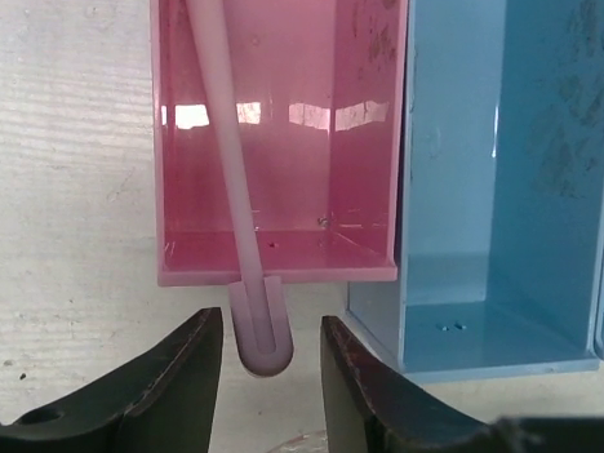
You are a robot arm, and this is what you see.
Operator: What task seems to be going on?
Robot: The gripper seems to be picking up or placing a long pink object at the pink bin.
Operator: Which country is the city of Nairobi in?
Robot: Kenya
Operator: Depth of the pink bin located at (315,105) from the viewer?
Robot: About 22 cm.
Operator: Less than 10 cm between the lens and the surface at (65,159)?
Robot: No.
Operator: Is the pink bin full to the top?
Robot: No, it's mostly empty.
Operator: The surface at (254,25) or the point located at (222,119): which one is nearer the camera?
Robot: The point located at (222,119).
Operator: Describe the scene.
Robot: A pink bin and a light-blue bin sit side by side on a pale, wood-grained surface. A long, pale pink stick-like object with a rounded end rests across the edge of the pink bin. Two dark gripper fingers reach in from the bottom of the view.
